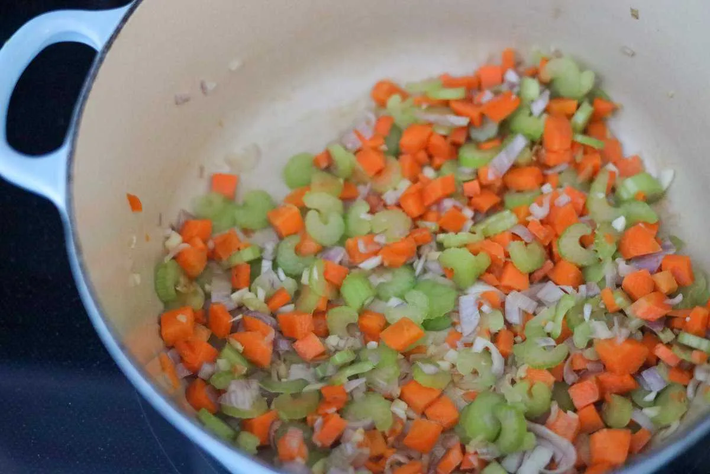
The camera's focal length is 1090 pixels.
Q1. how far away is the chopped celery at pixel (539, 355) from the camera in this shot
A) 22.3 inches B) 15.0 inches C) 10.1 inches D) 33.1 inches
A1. B)

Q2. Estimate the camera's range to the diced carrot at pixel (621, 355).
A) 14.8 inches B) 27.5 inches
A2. A)

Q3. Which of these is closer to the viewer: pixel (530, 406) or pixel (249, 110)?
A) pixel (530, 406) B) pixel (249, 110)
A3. A)

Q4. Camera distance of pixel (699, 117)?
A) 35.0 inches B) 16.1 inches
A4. B)

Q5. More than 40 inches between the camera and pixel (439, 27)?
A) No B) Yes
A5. A)

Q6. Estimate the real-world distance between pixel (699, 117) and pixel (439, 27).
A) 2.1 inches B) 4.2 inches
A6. B)

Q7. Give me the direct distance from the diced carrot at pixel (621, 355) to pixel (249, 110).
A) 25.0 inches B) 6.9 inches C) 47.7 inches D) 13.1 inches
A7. B)

